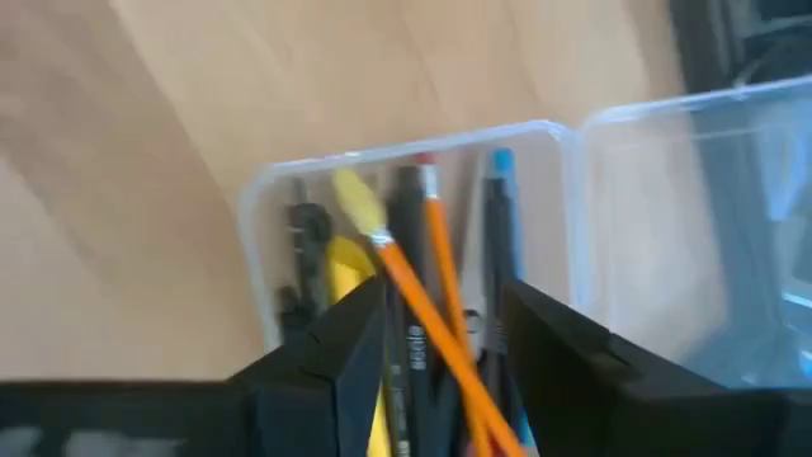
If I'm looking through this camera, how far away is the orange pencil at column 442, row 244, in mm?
around 159 mm
